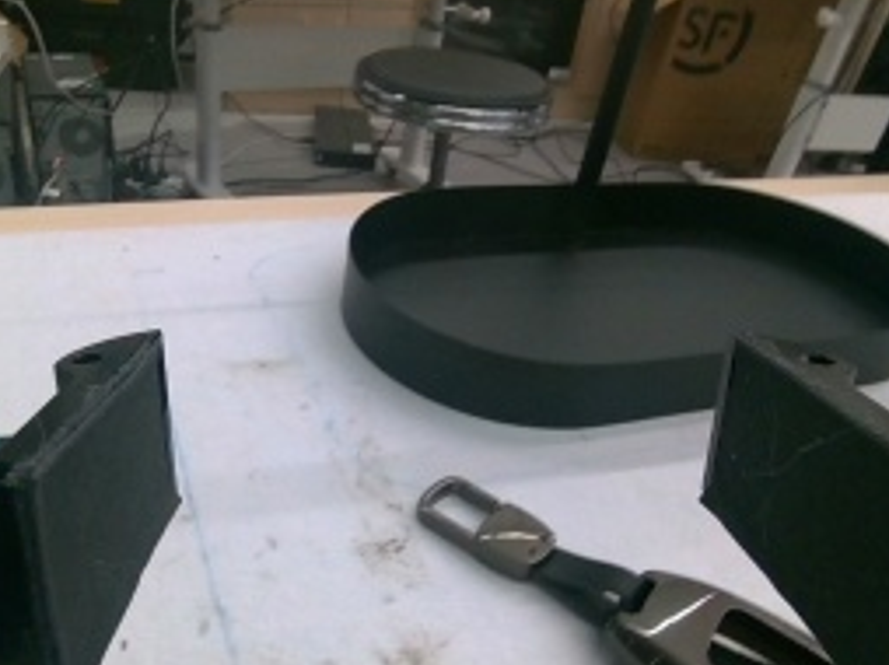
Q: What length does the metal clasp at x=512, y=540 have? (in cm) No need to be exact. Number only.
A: 4
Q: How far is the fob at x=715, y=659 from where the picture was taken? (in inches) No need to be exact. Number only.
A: 8
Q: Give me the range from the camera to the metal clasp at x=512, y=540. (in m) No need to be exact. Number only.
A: 0.23
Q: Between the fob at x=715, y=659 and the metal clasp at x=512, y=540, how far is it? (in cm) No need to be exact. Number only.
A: 6
